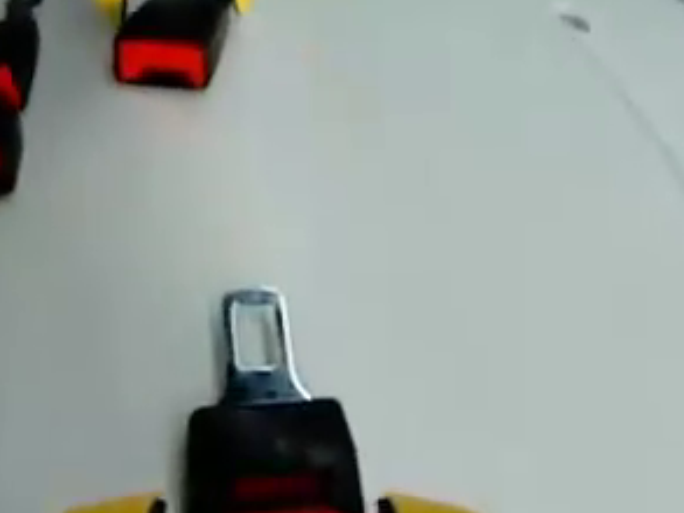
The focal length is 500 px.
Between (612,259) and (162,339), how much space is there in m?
0.23

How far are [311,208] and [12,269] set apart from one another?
0.13 metres

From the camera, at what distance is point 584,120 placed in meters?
0.31

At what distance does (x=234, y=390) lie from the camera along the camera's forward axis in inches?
6.05

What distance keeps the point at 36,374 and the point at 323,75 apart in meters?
0.21

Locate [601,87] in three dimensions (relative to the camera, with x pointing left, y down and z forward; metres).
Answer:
(-0.218, -0.138, 0.350)

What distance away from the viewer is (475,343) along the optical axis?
19.5cm

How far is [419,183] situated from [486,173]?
0.04m

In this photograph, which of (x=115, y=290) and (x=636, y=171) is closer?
(x=115, y=290)

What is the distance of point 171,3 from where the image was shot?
230 millimetres

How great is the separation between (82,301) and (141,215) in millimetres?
45

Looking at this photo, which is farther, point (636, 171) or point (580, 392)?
point (636, 171)

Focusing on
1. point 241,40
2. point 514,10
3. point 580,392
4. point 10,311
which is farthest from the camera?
point 514,10

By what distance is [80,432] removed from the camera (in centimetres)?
14.0

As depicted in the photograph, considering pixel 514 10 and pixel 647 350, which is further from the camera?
pixel 514 10

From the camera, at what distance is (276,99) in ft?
0.81

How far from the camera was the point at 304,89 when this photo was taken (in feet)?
0.83

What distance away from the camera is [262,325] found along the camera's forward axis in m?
0.17

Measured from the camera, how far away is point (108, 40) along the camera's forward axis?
24.9 centimetres

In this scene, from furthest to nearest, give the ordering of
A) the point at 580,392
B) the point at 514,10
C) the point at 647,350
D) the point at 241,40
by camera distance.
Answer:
the point at 514,10 > the point at 241,40 > the point at 647,350 > the point at 580,392

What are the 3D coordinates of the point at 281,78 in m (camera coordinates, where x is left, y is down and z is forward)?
(0.030, -0.097, 0.256)

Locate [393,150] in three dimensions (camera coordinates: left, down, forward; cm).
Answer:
(-2.7, -5.3, 24.3)

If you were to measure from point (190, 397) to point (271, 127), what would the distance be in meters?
0.14
